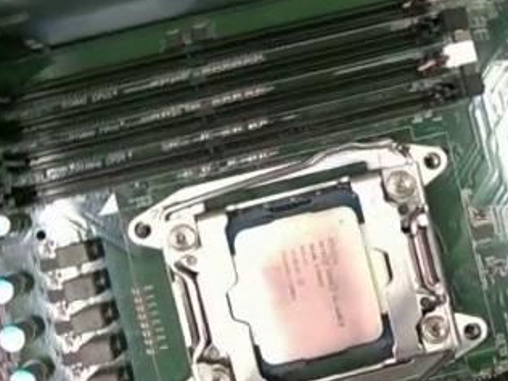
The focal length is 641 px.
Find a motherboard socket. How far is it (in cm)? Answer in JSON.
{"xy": [203, 267], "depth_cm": 19.9}
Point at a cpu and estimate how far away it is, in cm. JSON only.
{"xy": [310, 290], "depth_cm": 19.5}
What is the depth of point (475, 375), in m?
0.20
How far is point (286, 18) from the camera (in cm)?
20.2
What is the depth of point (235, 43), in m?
0.20
